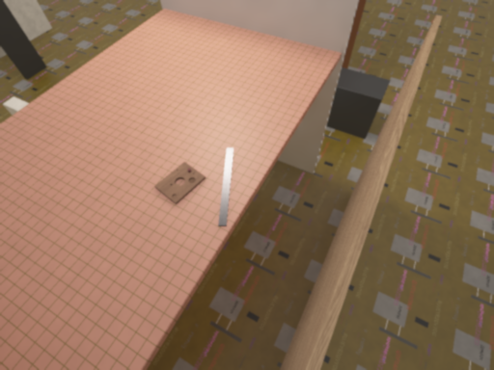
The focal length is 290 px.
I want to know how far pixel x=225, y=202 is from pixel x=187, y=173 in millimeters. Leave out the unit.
163
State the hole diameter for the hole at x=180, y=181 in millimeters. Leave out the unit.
33
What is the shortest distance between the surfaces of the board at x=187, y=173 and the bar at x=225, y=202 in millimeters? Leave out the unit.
56
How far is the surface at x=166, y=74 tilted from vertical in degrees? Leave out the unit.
90
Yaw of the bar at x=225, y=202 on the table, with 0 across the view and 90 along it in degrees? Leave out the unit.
88
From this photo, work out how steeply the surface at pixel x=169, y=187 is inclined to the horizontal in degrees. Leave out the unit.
1
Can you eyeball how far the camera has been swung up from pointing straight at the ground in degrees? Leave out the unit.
35
